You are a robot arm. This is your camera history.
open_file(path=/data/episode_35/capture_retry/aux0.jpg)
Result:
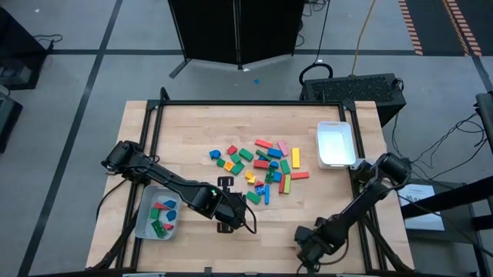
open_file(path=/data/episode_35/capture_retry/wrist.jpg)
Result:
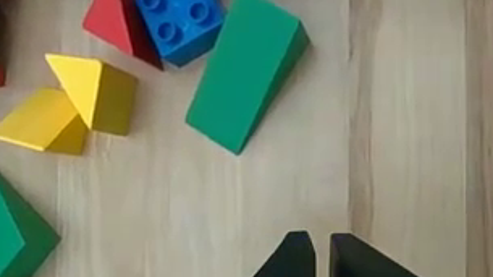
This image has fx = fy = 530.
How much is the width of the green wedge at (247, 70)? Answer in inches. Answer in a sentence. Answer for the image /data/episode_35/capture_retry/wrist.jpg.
My estimate is 1.3 in.
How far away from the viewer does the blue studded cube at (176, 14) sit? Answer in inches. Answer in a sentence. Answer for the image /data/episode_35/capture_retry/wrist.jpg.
I'd say 8.8 in.
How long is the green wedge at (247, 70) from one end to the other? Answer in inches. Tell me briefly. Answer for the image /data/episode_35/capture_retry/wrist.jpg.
Around 2.5 in, longest side.
